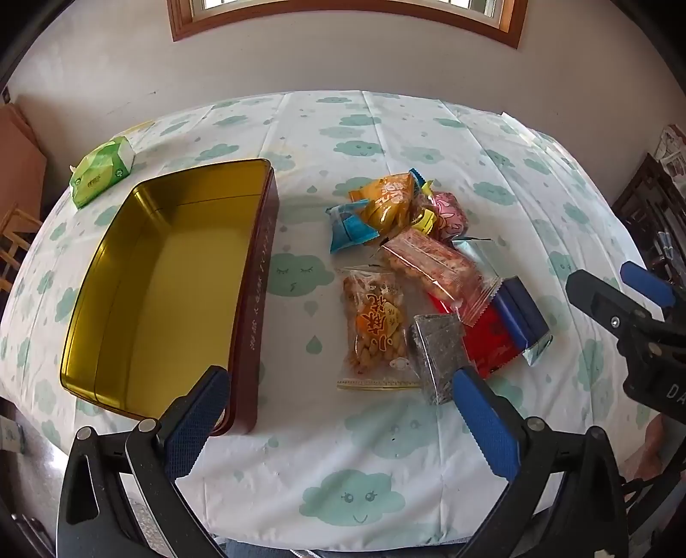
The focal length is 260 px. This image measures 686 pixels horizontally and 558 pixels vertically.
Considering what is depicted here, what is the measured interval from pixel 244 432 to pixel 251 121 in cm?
45.9

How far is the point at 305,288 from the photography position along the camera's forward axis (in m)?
0.213

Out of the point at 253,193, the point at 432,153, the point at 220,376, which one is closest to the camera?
the point at 220,376

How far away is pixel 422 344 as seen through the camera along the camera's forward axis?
166 millimetres

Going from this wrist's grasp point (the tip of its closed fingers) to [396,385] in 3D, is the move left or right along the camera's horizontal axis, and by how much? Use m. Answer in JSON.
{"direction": "right", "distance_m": 0.038}

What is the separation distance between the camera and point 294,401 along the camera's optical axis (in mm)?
170

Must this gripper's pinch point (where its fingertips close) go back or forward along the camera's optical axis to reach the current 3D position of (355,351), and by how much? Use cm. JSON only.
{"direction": "forward", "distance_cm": 4.5}

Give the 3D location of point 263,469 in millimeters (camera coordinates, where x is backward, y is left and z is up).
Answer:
(-144, 53, -121)

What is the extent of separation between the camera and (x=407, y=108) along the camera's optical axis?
0.409 m

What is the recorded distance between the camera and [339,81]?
89.3cm

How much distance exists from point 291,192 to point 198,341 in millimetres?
180

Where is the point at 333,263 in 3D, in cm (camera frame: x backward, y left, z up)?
(-22.6, 0.6, 2.4)

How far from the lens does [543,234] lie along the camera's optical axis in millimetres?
256

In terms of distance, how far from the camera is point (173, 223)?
250 millimetres

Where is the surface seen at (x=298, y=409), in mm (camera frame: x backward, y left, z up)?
(-166, 29, -81)

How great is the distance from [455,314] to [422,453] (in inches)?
3.96

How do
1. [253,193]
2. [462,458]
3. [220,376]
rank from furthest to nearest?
1. [253,193]
2. [462,458]
3. [220,376]

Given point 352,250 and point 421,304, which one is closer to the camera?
point 421,304

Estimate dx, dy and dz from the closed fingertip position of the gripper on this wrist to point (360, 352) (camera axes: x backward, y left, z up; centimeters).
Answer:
(-4.0, -1.3, -0.5)

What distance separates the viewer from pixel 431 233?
0.229 m

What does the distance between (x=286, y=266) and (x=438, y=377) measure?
0.150 meters

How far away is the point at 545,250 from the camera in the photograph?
0.241 meters

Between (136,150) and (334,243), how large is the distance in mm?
511

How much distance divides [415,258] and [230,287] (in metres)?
0.154

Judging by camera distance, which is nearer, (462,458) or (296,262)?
(462,458)

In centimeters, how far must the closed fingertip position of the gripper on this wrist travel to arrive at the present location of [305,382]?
6.0

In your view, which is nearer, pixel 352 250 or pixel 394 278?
pixel 394 278
